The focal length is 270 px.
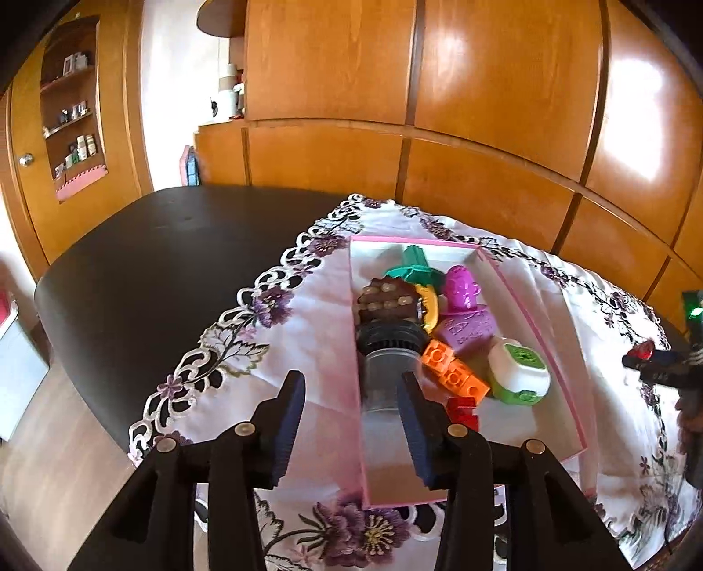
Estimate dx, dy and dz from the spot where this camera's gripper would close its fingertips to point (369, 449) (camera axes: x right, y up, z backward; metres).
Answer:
(0.015, -0.067, -0.043)

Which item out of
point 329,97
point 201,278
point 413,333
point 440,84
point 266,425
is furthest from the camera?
point 329,97

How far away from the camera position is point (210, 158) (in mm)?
629

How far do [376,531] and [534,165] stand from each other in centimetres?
60.4

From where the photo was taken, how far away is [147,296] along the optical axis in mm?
288

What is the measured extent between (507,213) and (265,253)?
0.48m

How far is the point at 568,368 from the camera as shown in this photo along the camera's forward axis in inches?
9.20

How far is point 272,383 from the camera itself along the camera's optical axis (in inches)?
8.36

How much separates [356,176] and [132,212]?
0.60 metres

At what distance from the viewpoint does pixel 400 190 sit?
52.7cm

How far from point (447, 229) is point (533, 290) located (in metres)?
0.19

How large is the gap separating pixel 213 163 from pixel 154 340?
24.67 inches

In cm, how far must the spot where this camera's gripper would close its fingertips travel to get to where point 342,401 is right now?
8.5

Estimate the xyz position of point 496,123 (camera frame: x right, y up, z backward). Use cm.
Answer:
(27.6, 34.4, -36.3)

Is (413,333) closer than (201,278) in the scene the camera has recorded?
Yes

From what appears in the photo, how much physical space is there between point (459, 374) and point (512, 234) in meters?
0.45

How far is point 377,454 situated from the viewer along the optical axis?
0.561 feet

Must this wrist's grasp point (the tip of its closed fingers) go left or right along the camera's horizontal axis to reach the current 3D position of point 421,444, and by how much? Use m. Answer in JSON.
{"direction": "right", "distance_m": 0.023}

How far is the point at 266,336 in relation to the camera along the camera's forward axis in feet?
0.82

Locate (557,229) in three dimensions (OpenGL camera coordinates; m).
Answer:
(0.455, 0.169, -0.444)

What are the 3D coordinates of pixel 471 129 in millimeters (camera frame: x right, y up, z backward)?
(230, 335, -391)

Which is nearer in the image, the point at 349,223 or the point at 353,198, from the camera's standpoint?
the point at 349,223

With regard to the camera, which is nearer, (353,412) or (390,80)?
(353,412)

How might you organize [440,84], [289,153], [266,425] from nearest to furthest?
1. [266,425]
2. [440,84]
3. [289,153]

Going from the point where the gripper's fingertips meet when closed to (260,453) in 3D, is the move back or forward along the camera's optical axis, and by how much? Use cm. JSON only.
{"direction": "back", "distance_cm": 6.2}

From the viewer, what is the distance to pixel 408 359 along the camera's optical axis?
182 mm

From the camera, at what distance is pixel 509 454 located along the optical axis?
0.213 feet
